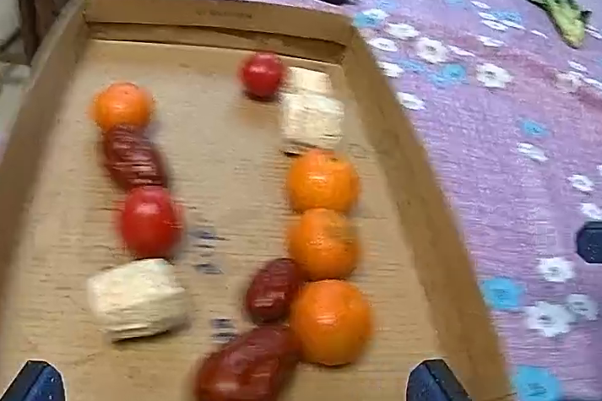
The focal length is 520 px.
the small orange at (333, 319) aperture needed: 32 millimeters.
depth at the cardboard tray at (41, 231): 234 millimeters.
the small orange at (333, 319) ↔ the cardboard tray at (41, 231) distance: 138 millimeters.
